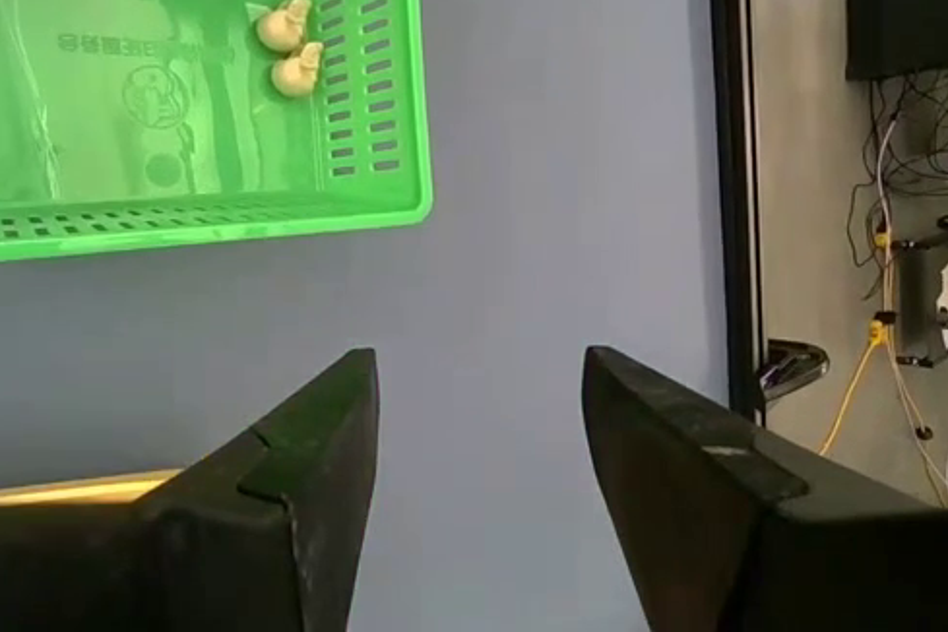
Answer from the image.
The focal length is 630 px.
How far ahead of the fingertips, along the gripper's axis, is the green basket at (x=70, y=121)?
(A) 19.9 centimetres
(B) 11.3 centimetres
(B)
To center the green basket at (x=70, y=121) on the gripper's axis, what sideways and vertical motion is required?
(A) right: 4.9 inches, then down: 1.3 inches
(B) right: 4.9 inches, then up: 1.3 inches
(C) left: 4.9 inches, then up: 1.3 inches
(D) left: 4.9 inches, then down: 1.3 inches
(C)
